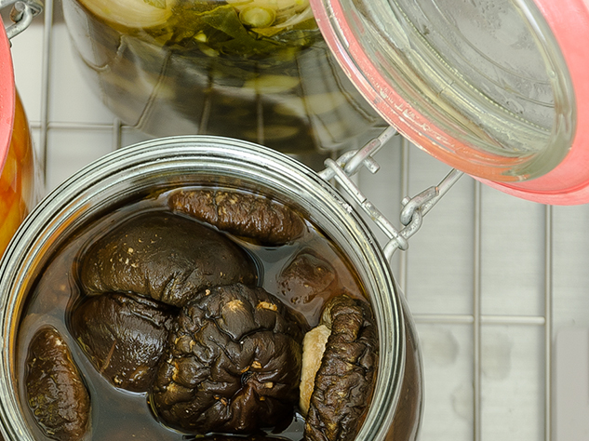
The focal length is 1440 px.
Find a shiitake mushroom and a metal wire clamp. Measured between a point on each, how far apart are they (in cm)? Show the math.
Shiitake mushroom: at (163, 260), depth ≈ 34.2 cm
Metal wire clamp: at (374, 213), depth ≈ 34.7 cm
Gap in the image plane ≈ 5.2 cm
Depth gap = 34.7 - 34.2 = 0.5 cm
Distance = sqrt(gap in the image plane^2 + depth gap^2) = sqrt(5.2^2 + 0.5^2) = 5.2 cm
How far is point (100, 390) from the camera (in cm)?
34.9
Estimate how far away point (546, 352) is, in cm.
41.4
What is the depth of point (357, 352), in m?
0.329
